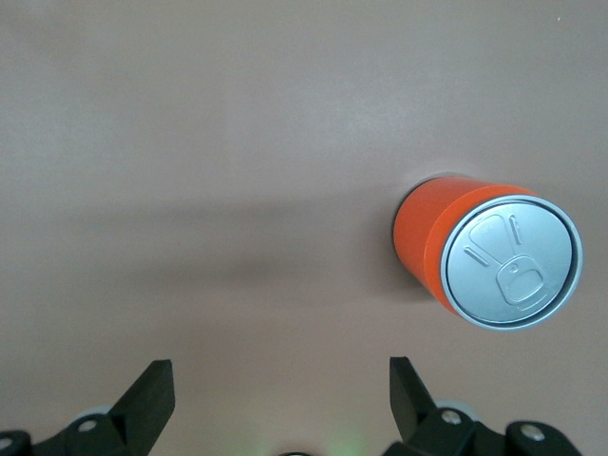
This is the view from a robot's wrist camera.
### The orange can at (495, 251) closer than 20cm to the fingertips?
No

